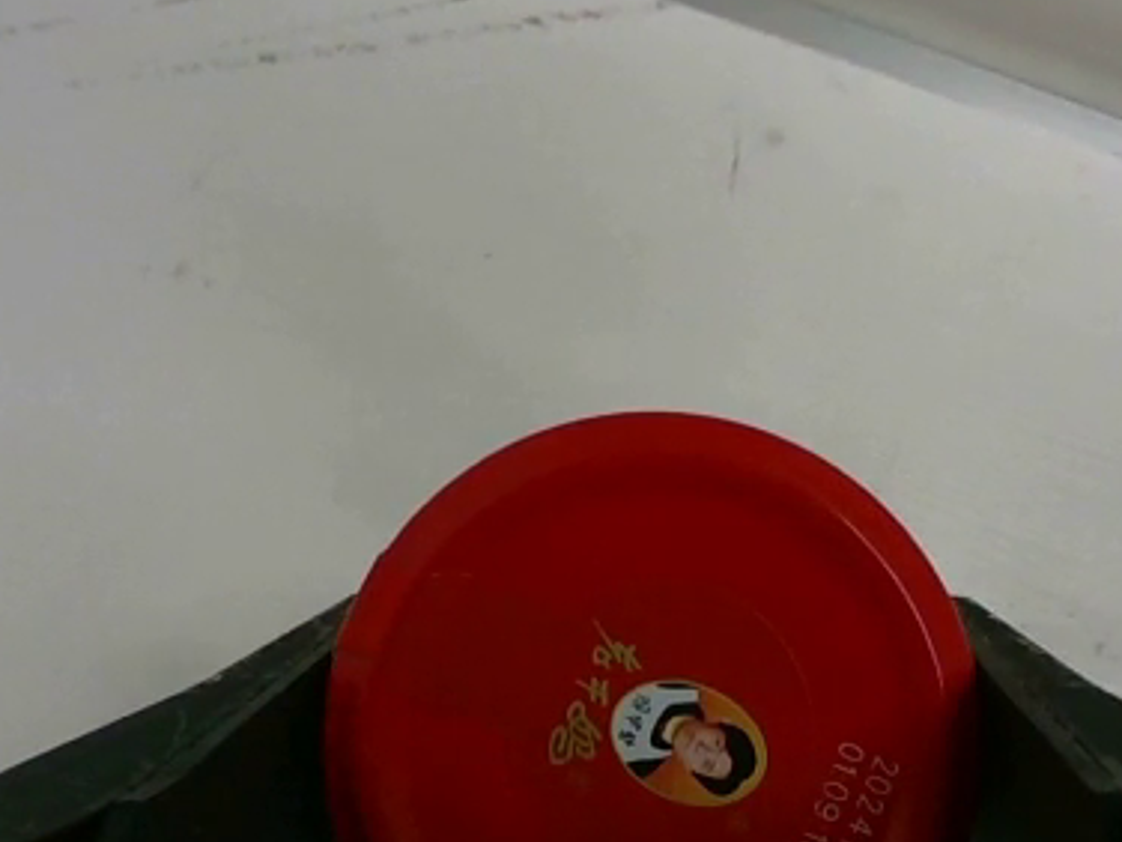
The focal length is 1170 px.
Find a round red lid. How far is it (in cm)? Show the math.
Location: (654, 733)
Edges: (326, 746), (974, 746)
Span in pixels = 974 - 326 = 648 px
Real span ~ 6.4 cm
Depth = focal length * real span / span in pixels = 1170 * 6.4 / 648 = 11.6 cm
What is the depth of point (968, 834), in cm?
11.9
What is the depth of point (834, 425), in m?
0.410
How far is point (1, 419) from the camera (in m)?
0.370
